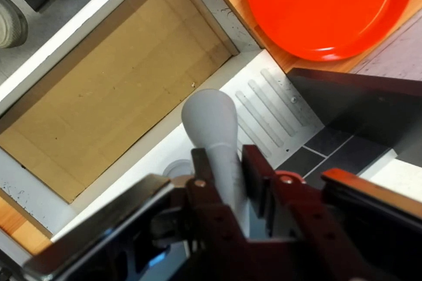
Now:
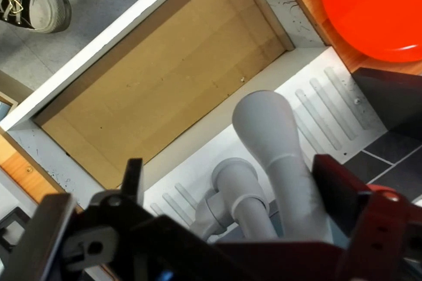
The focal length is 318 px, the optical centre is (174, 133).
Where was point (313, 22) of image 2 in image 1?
[247, 27]
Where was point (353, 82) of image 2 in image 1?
[288, 81]
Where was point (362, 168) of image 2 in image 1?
[301, 162]
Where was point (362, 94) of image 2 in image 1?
[297, 93]
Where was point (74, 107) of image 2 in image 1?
[27, 119]
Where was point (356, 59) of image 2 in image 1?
[289, 60]
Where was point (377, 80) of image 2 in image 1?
[305, 78]
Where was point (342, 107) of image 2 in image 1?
[281, 105]
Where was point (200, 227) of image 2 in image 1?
hidden
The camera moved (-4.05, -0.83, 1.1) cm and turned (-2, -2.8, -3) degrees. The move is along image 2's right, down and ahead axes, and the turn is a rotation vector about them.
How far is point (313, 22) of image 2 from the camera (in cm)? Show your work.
In image 1: (247, 27)
Lens distortion: small
Corrected for the turn = (247, 27) rotated by (2, 2.8, 3) degrees = (270, 18)
Parallax in x = 270 - 313 = -43 px
Pixels from centre = 270 - 174 = 96 px
Depth = (focal length * move right - pixels from centre * move ahead) / parallax = (318 * (-4.05) - 96 * 1.1) / (-43) = (-1287.9 - 105.6) / (-43) = -1393.5 / (-43) = 32.4 cm
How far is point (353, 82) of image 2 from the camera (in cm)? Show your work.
In image 1: (288, 81)
Lens distortion: small
Corrected for the turn = (288, 81) rotated by (2, 2.8, 3) degrees = (310, 75)
Parallax in x = 310 - 353 = -43 px
Pixels from centre = 310 - 174 = 136 px
Depth = (focal length * move right - pixels from centre * move ahead) / parallax = (318 * (-4.05) - 136 * 1.1) / (-43) = (-1287.9 - 149.6) / (-43) = -1437.5 / (-43) = 33.4 cm
